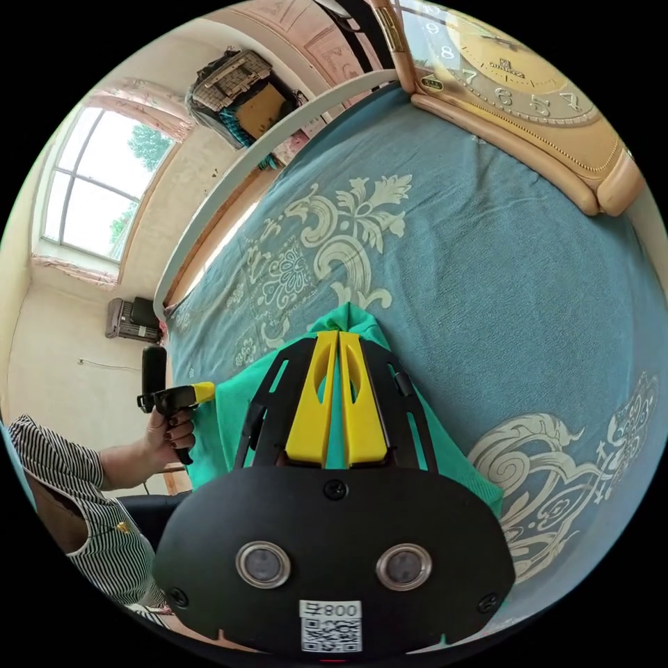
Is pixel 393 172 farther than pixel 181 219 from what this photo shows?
No

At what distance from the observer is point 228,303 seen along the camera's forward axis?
345 millimetres

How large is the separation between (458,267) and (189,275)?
3448 mm

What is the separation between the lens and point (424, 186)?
176 mm

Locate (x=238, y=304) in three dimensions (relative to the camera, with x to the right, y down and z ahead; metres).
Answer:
(-0.177, -0.061, 0.327)

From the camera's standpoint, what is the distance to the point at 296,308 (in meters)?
0.252

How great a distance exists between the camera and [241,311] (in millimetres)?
318

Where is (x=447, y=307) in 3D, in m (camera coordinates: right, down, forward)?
(0.100, -0.027, 0.157)

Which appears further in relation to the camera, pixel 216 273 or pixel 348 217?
pixel 216 273

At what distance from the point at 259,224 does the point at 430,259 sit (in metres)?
0.325

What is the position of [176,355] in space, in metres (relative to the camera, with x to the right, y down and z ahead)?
(-0.485, 0.054, 0.475)

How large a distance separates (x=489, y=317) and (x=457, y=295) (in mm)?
35

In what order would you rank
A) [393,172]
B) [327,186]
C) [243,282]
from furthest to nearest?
[243,282]
[327,186]
[393,172]

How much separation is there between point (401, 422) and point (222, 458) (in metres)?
0.379

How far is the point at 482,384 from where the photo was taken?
5.22 inches

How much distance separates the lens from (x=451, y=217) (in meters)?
0.159

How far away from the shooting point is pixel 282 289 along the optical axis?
272 mm

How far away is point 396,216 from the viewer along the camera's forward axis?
193 millimetres

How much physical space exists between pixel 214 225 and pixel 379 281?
305.1 centimetres

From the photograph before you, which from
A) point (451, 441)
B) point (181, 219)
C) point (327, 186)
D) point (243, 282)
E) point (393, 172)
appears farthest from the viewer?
point (181, 219)

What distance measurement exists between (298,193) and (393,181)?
176 millimetres

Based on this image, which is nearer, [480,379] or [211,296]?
[480,379]

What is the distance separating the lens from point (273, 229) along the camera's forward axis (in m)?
0.305
